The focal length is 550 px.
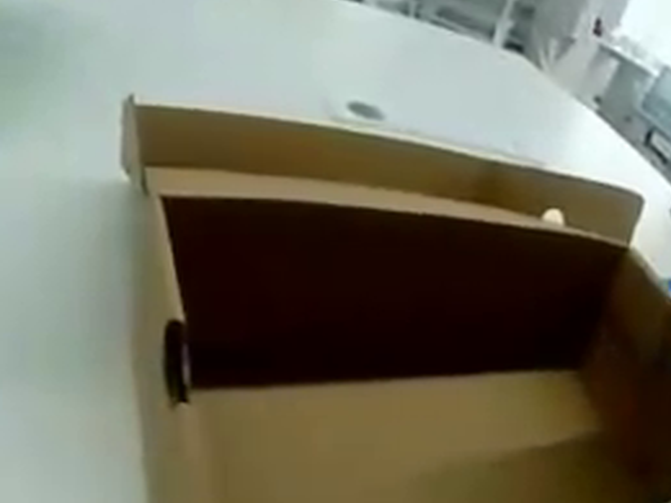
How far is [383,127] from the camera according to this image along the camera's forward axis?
1.801 ft

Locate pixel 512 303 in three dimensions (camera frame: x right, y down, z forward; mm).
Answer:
(102, 26, 302)

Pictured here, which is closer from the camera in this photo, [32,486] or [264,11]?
[32,486]

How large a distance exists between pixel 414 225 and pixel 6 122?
324mm

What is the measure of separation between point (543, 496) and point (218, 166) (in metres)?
0.280

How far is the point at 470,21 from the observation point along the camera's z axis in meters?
3.127

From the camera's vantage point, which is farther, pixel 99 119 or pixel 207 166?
pixel 99 119

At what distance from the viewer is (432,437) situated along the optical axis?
0.261 metres

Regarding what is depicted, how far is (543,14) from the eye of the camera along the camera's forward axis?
10.802 feet

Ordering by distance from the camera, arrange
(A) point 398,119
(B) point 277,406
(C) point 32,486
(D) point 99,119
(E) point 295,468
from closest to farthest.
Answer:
(C) point 32,486 < (E) point 295,468 < (B) point 277,406 < (D) point 99,119 < (A) point 398,119

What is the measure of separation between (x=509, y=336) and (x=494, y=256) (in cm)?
6.7

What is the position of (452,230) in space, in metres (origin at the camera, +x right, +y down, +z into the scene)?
(0.056, -0.011, 0.255)

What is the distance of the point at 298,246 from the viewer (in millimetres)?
228

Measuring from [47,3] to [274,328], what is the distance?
0.632 metres

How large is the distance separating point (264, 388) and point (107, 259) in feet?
0.382

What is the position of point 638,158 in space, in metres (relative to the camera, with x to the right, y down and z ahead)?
(0.598, -0.195, 0.938)

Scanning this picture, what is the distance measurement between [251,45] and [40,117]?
32.7 cm

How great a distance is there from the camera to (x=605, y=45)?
4009 millimetres

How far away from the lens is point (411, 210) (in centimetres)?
24.1

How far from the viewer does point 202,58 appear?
1.840 ft

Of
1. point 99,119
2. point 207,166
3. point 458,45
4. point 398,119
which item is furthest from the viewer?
point 458,45

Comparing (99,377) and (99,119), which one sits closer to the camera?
(99,377)

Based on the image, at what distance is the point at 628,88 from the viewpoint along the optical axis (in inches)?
167.17
